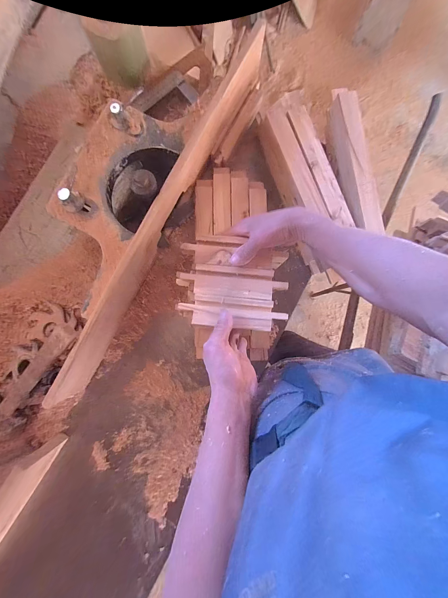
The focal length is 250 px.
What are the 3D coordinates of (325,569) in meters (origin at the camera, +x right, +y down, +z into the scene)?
(0.070, 0.187, 0.170)

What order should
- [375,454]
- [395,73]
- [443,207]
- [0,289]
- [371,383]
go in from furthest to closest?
1. [395,73]
2. [443,207]
3. [0,289]
4. [371,383]
5. [375,454]

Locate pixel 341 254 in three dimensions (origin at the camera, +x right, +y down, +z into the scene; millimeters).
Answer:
(163, -62, 342)

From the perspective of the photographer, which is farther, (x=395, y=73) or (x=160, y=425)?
(x=395, y=73)

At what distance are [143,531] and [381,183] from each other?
75.14 inches

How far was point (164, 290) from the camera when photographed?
22.19 inches

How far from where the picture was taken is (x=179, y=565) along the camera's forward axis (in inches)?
10.28

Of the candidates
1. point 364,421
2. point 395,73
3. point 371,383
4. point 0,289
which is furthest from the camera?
point 395,73

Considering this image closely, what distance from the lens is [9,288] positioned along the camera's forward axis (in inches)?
21.98

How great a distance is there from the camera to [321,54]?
4.819 feet

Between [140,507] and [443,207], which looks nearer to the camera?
[140,507]

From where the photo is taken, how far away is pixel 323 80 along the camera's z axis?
1399mm

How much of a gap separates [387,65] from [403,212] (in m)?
0.80

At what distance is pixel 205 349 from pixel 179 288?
252 millimetres

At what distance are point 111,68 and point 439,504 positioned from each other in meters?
0.82

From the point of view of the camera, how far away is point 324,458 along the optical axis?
0.764ft

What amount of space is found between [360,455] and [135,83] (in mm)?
761

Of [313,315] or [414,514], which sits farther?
[313,315]

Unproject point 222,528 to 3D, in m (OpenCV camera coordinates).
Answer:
(-0.002, 0.252, 0.270)

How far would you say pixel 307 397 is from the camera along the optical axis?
12.73 inches

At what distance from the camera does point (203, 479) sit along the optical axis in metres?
0.30

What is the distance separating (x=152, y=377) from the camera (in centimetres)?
54.6

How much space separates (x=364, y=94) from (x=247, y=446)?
1857 mm
